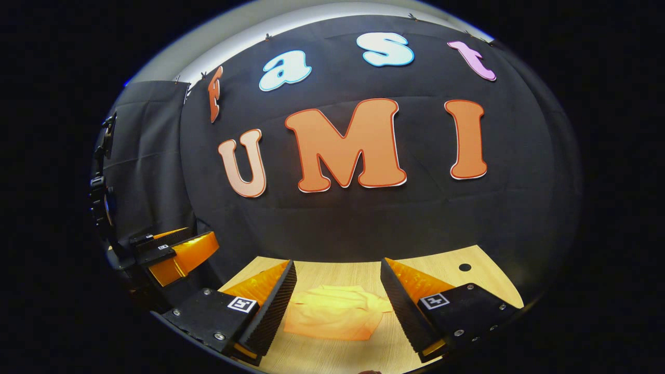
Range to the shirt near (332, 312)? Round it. 15 inches.
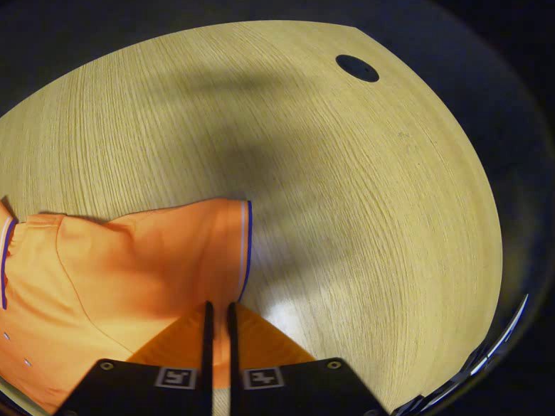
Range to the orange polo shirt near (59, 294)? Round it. 4 inches.
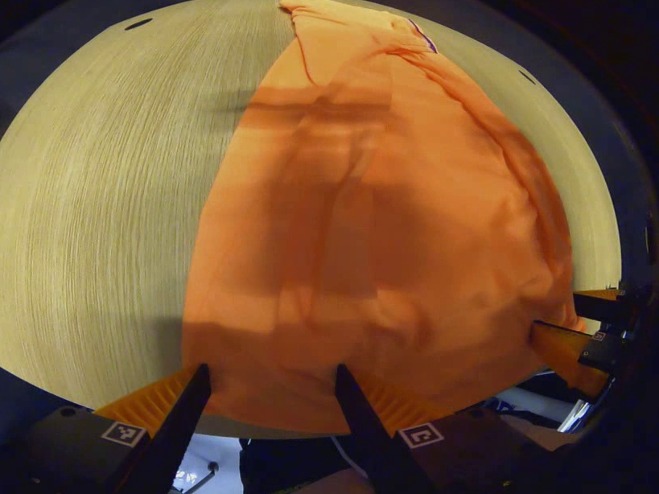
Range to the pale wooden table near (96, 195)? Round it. 5 inches.
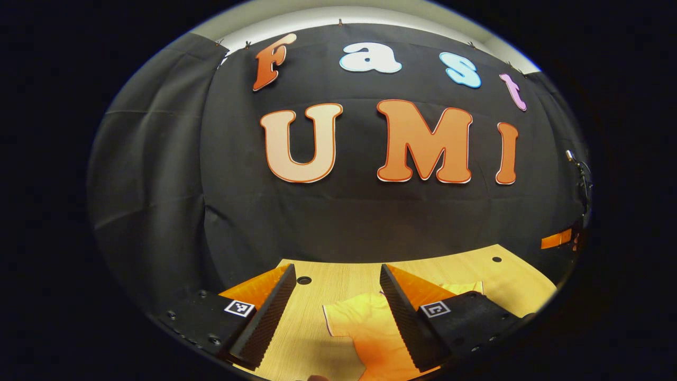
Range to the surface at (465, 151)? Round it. 18 inches.
